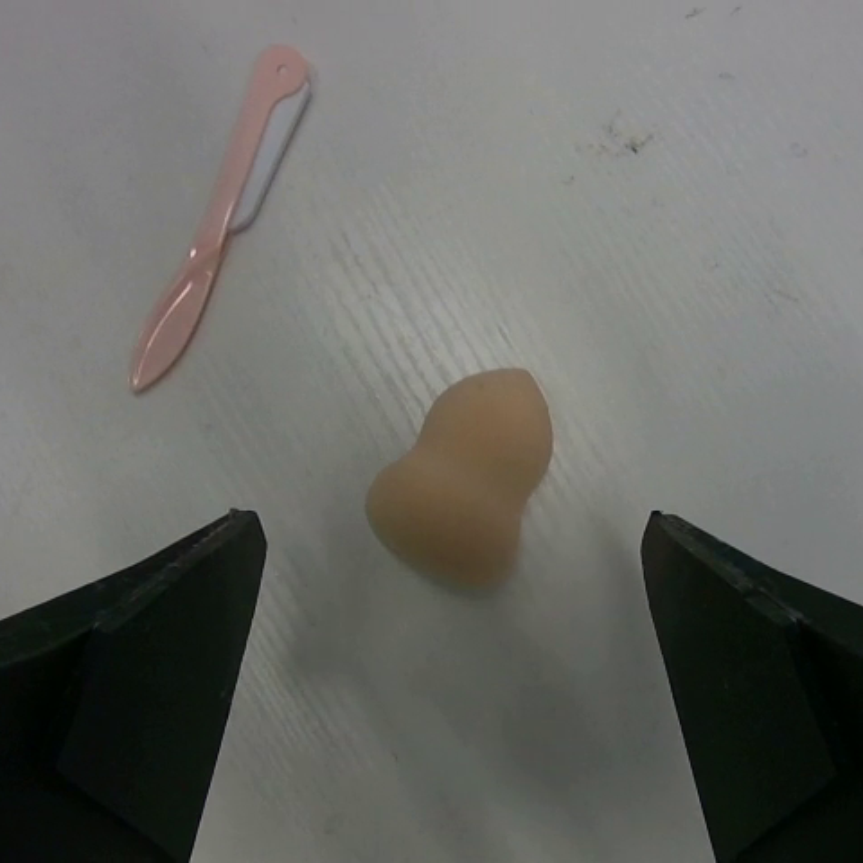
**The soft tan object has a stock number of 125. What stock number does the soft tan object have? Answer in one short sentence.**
Its stock number is 125.

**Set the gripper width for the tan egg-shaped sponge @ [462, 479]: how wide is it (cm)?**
About 3.1 cm.

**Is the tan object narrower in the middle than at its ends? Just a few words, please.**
Yes, it is.

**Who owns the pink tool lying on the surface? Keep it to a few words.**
Can't tell from the photo.

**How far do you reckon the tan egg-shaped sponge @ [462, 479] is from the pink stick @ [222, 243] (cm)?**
About 9.8 cm.

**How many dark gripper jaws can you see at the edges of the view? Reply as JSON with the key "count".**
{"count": 2}

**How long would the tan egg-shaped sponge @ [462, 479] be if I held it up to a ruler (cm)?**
About 5.2 cm.

